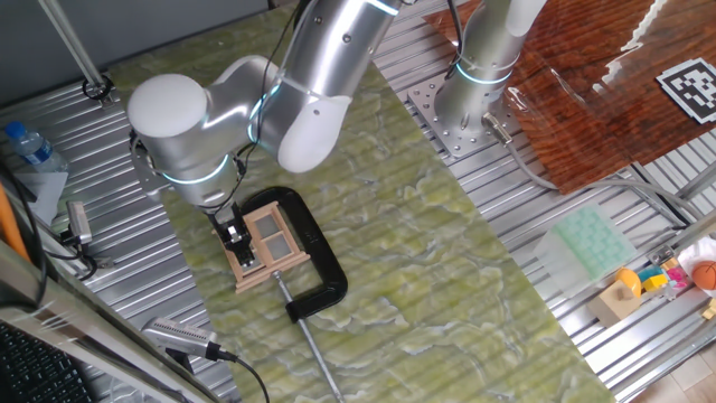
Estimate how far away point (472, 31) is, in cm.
100.9
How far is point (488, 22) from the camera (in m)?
0.964
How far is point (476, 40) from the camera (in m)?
1.010
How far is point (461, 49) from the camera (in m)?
1.070
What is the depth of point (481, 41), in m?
1.002
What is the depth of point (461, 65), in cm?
109.0
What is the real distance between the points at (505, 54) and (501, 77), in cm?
7.5
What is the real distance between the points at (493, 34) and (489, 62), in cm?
6.9
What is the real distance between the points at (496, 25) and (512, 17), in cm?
4.3
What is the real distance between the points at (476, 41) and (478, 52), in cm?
2.1
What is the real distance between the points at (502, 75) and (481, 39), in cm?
11.0
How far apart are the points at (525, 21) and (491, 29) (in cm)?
6.1
